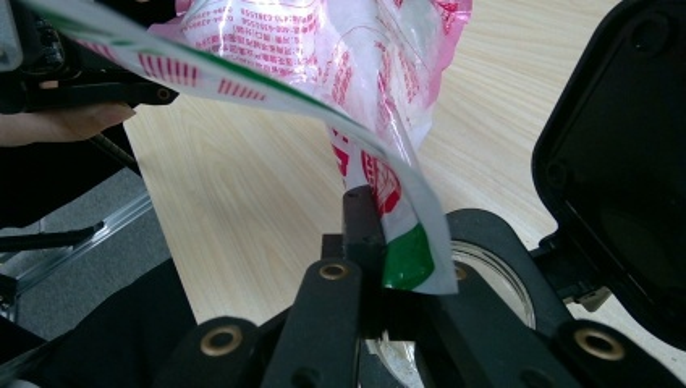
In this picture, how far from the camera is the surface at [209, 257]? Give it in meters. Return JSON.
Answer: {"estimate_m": 0.275}
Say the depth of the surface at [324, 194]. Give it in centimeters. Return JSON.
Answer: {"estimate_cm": 27.8}
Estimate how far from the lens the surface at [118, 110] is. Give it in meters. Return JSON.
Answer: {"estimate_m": 0.165}
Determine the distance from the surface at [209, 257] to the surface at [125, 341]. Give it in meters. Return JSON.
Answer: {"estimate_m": 0.206}
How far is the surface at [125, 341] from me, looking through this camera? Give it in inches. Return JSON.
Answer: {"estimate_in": 15.1}
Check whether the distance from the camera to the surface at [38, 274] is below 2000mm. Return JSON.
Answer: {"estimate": true}
